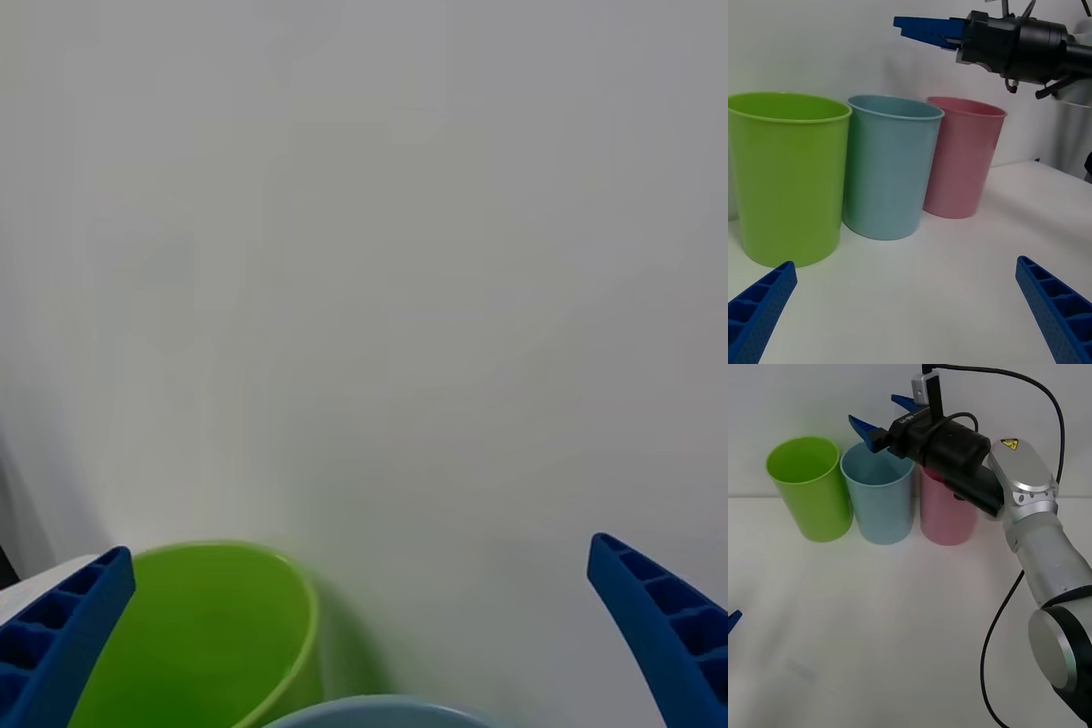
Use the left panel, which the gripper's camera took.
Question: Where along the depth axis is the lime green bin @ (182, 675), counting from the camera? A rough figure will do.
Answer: approximately 38 centimeters

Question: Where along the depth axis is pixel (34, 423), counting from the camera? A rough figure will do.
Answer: approximately 82 centimeters

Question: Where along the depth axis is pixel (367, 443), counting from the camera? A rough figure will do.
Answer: approximately 28 centimeters

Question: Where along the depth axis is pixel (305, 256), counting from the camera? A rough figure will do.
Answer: approximately 28 centimeters

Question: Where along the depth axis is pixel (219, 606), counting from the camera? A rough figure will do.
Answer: approximately 37 centimeters

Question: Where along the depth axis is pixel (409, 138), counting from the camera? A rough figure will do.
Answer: approximately 22 centimeters

